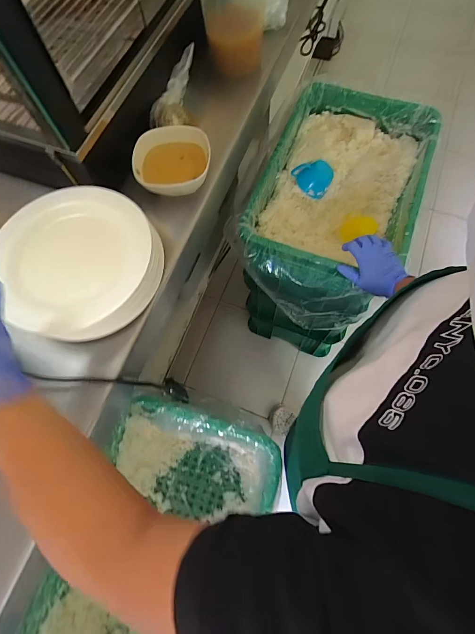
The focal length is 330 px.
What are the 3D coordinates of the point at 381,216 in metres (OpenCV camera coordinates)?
(0.392, -0.273, 0.896)

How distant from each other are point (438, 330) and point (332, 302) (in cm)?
49.8

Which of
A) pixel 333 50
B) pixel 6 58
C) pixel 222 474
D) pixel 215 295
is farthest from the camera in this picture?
pixel 333 50

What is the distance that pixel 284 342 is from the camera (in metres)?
1.538

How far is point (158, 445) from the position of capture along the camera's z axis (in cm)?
78.6

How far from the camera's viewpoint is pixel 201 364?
1.467 meters

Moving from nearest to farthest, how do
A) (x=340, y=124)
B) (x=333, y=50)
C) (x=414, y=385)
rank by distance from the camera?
(x=414, y=385) → (x=340, y=124) → (x=333, y=50)

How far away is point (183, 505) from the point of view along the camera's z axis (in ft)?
2.578

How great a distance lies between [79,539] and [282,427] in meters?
1.060

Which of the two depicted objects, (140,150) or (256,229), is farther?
(256,229)

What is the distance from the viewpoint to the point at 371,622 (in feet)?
0.479

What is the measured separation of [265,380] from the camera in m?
1.516

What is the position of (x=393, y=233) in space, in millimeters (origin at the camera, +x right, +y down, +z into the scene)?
(379, -203, 803)

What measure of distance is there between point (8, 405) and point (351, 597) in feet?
0.984

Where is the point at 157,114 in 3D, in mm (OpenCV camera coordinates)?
(-149, -374, 598)

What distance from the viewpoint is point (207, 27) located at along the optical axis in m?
0.636

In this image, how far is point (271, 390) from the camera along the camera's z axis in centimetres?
150.4

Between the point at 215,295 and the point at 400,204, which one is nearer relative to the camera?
the point at 400,204

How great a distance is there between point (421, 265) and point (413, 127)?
1027mm

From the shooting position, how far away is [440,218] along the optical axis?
162.9cm

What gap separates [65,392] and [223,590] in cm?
39.2

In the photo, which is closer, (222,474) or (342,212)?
(222,474)

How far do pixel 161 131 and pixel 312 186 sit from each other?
392 mm
